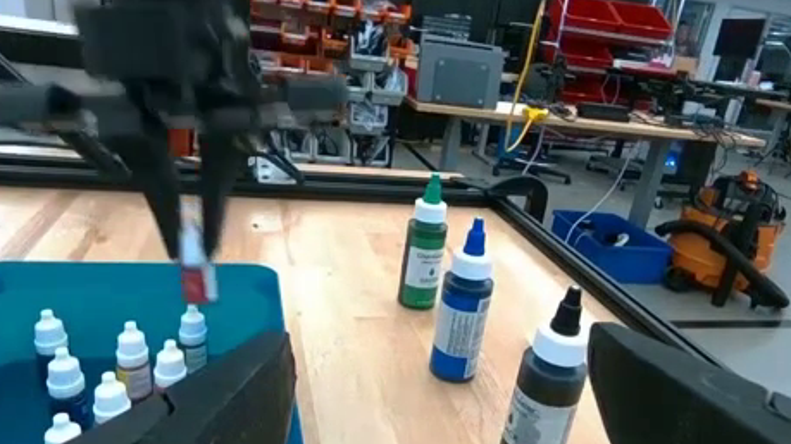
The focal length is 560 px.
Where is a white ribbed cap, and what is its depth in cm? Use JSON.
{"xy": [64, 367], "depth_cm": 30.5}
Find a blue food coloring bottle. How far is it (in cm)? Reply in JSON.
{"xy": [469, 286], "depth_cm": 37.9}
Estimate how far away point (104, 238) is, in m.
0.55
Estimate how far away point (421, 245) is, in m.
0.48
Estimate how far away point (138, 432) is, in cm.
6.3
